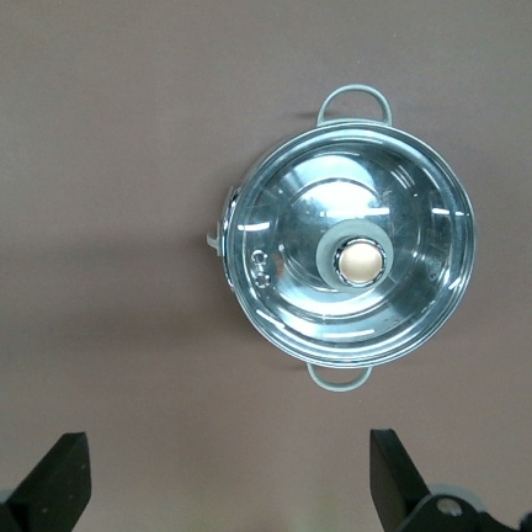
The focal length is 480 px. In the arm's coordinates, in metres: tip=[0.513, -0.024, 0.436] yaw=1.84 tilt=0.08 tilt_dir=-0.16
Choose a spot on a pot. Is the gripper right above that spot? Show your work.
Pot: pixel (345, 238)
Spot straight below the gripper: (258, 261)
Gap right in the picture ~ 0.079 m
Gap up in the picture ~ 0.034 m
Picture right, in the arm's axes = (cos(yaw), sin(yaw)) = (cos(1.84), sin(1.84)) = (-0.266, 0.964)
Picture up, in the arm's axes = (-sin(yaw), cos(yaw)) = (-0.964, -0.266)
Move = gap right * picture right + gap up * picture up = 0.079 * (-0.266, 0.964) + 0.034 * (-0.964, -0.266) = (-0.054, 0.067) m
Goal = tip + move = (0.513, -0.024) + (-0.054, 0.067) = (0.459, 0.043) m
Length of the move = sqrt((-0.054)**2 + 0.067**2) = 0.086 m
Lined up (within 0.02 m)? 0.086 >= 0.02, so no
